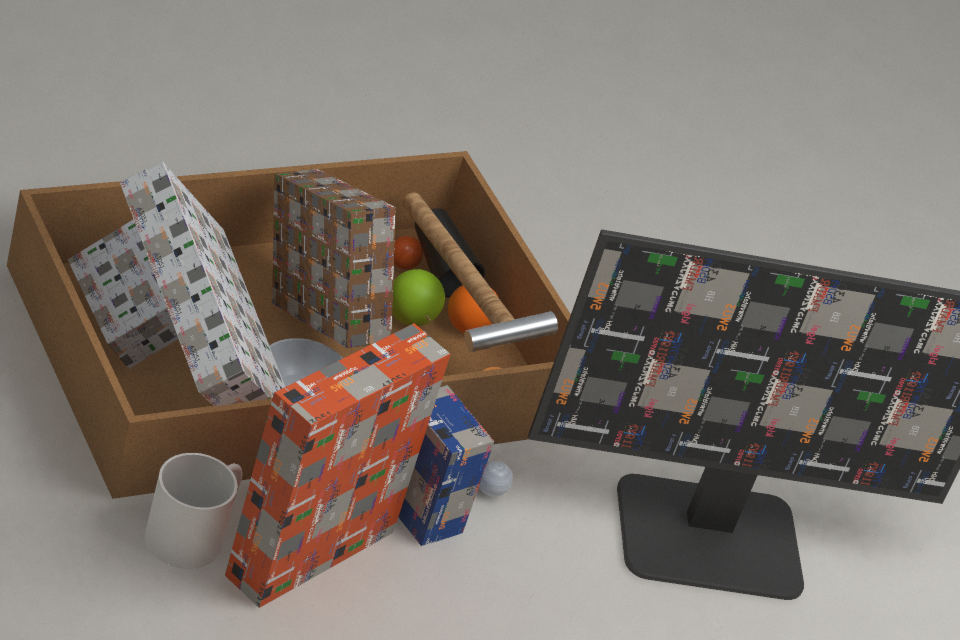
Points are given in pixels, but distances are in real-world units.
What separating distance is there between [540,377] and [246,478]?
1.222 feet

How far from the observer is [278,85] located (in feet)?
12.371

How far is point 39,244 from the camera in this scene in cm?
324.3

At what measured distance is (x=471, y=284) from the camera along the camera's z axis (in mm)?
3356

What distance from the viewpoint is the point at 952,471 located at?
10.621 feet

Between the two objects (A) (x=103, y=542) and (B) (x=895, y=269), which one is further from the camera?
(B) (x=895, y=269)

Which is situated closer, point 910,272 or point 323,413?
point 323,413

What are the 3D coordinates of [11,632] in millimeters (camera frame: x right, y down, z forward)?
(-496, 331, 2929)

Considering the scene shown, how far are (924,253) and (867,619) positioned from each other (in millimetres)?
750

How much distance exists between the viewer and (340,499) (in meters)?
3.022

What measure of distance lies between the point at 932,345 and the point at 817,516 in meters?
0.361

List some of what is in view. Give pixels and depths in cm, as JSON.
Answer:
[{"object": "box", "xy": [333, 257], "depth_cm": 326.3}, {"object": "mug", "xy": [191, 509], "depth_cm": 299.8}]

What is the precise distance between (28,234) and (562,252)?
744 mm

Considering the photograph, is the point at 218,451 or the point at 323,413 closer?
the point at 323,413

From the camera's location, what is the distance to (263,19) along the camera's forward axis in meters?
3.878

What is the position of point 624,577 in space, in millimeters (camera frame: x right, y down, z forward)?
(168, 300, 3218)

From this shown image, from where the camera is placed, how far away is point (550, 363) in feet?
10.777

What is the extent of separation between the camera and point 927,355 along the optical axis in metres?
3.114
